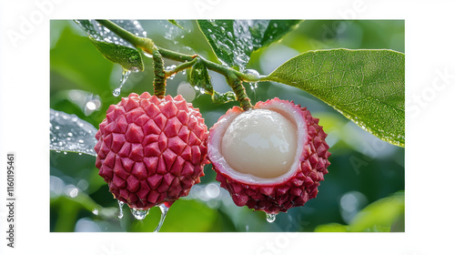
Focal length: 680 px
Query: From where this photo was taken, how far away is the green leaf at pixel <353, 86> (m)? A rough figure will do.
Result: 0.21 m
Query: Which sits in front relative to the camera, the green branch or the spot at pixel <72, 165>?
Result: the green branch
Query: Depth estimate for the white lychee flesh, please. In m, please. A rough figure will do.
Result: 0.20 m
Query: Is the spot at pixel <398, 165> nearer to the camera than the peeled lychee fruit at pixel <269, 155>, or the other way round?
Result: the peeled lychee fruit at pixel <269, 155>
